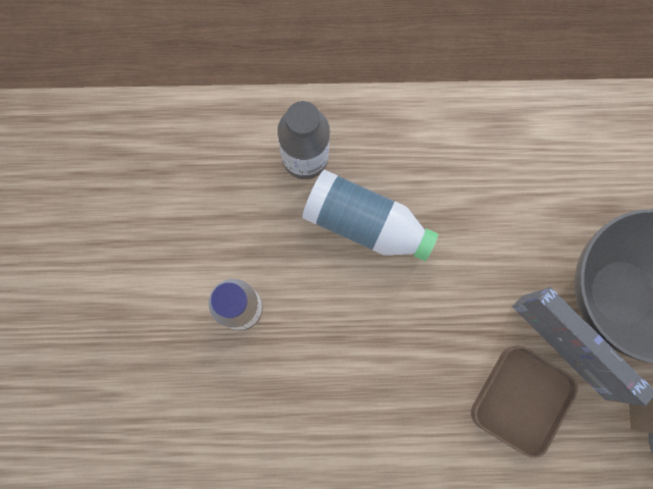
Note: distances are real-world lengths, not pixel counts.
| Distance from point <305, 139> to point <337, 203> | 7.1 centimeters |
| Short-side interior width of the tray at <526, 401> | 7.3 centimeters |
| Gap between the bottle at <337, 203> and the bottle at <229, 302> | 8.5 centimeters |
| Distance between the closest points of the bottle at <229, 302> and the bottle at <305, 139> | 12.4 centimeters |
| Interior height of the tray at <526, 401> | 1.4 centimeters |
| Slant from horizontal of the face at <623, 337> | 49° |
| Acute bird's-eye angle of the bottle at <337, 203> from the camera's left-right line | 25° |
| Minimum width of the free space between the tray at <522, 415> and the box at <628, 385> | 1.0 centimeters |
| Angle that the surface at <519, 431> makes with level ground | 0° |
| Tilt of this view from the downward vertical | 11° |
